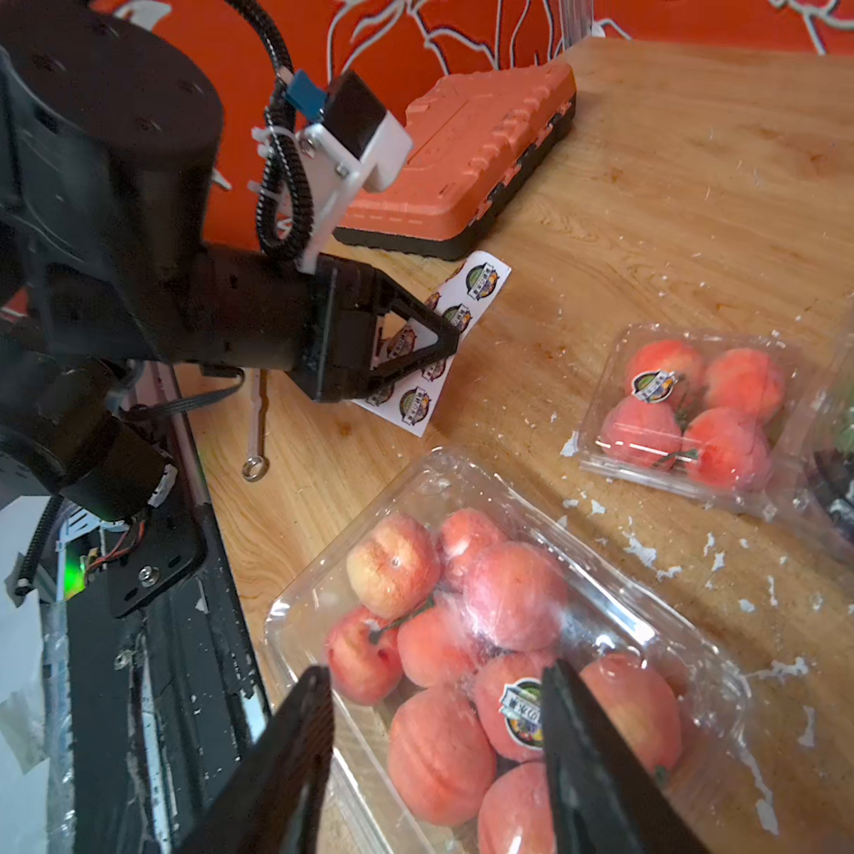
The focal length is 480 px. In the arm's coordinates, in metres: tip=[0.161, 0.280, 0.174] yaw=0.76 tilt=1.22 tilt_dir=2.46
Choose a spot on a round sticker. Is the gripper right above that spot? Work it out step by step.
Round sticker: at (522, 702)
Where the gripper would land: (539, 775)
Gap right in the image ≈ -0.001 m
Gap up in the image ≈ 0.019 m
Image right, in the arm's axes = (cos(yaw), sin(yaw)) = (cos(0.76), sin(0.76)) = (0.725, 0.689)
Image up, in the arm's axes = (-sin(yaw), cos(yaw)) = (-0.689, 0.725)
Move = gap right * image right + gap up * image up = -0.001 * (0.725, 0.689) + 0.019 * (-0.689, 0.725) = (-0.014, 0.013) m
New position = tip + move = (0.161, 0.280) + (-0.014, 0.013) = (0.147, 0.293) m
Distance to move = sqrt((-0.014)^2 + 0.013^2) = 0.019 m
Lined up (within 0.02 m)? 0.019 < 0.02, so yes
